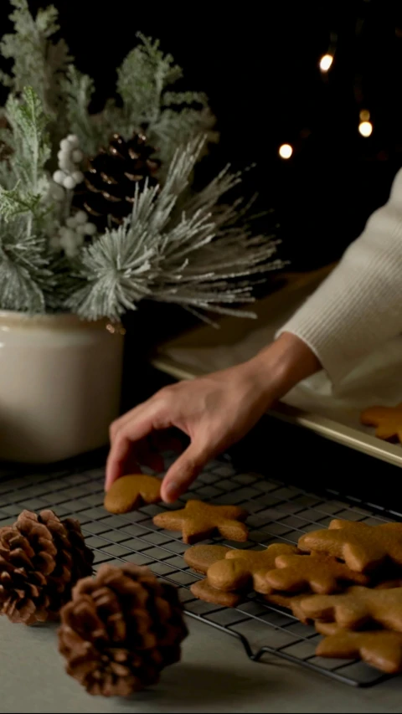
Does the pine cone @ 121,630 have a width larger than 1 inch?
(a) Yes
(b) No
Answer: a
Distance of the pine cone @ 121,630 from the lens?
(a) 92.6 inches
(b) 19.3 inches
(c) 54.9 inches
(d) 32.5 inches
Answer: d
